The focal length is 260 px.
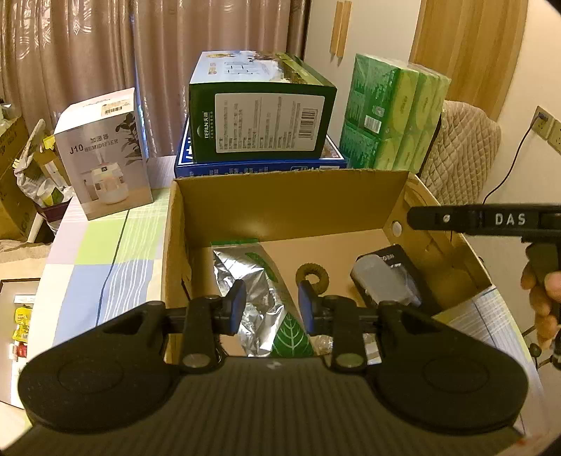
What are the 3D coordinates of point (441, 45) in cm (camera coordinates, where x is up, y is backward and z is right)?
(44.3, -43.6, 41.9)

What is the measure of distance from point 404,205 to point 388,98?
17.4 centimetres

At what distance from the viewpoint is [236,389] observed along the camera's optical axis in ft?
0.163

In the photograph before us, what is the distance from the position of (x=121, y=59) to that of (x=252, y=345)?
134.8 cm

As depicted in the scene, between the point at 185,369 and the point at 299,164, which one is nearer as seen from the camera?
the point at 185,369

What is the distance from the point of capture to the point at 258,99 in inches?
12.47

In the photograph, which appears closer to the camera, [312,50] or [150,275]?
[150,275]

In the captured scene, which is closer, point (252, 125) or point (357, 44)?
point (252, 125)

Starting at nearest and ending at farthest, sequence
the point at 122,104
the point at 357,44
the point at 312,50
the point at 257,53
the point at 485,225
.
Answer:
the point at 485,225 < the point at 122,104 < the point at 257,53 < the point at 357,44 < the point at 312,50

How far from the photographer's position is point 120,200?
1.292 feet

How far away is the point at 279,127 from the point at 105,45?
4.014 feet

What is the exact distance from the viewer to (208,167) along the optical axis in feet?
1.233

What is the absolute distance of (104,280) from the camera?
12.38 inches

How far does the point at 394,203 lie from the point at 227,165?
26.9 cm

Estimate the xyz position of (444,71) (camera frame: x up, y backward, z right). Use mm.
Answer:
(396, -489, 445)

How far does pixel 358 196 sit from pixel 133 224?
0.362m

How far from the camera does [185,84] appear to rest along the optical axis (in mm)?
1137

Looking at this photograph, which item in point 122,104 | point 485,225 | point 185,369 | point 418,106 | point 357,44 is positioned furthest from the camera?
point 357,44

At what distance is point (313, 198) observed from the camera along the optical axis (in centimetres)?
34.7

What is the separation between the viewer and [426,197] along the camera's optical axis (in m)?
0.320

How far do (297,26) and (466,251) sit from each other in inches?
48.83

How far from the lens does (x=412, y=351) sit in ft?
0.189

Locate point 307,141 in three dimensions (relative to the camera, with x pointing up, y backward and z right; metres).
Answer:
(0.122, -0.380, 0.050)
